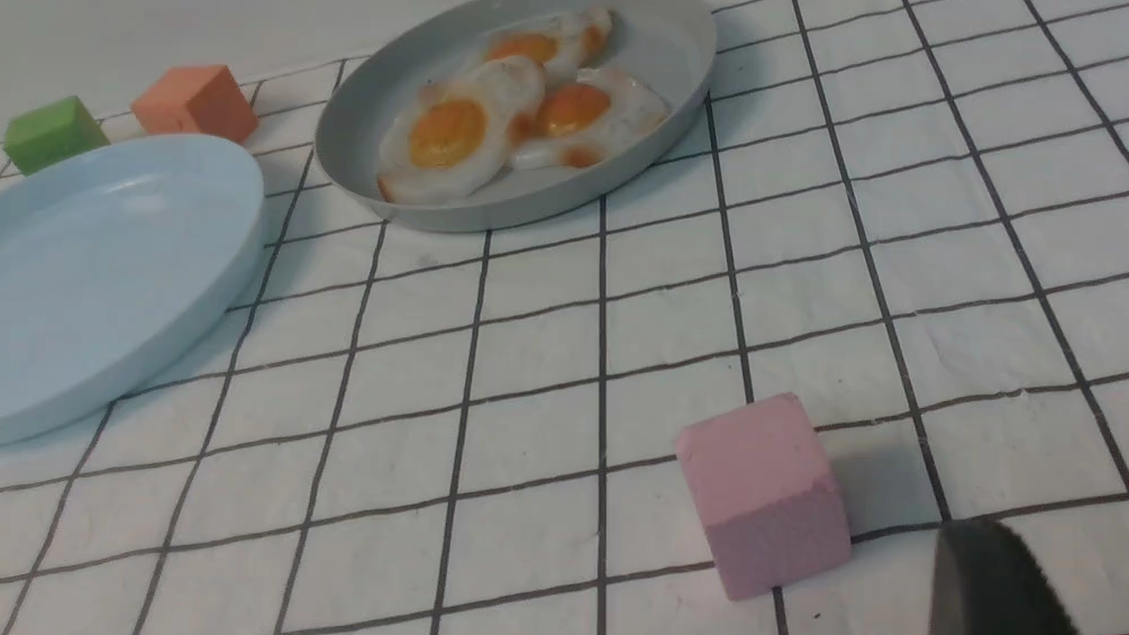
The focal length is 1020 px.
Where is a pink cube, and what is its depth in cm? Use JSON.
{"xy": [763, 498], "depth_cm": 25.0}
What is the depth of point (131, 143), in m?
0.499
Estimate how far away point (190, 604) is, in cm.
31.3
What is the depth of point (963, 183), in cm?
37.2
